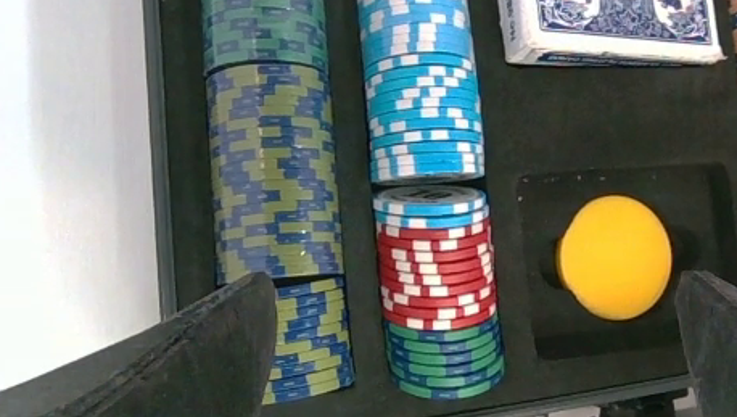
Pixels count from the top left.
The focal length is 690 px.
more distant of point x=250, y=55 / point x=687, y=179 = point x=687, y=179
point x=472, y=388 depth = 220 millimetres
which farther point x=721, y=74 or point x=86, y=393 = point x=721, y=74
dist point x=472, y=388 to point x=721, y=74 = 163 millimetres
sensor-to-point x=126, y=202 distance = 274 millimetres
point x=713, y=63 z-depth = 261 millimetres
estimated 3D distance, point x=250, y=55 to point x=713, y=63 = 180 millimetres
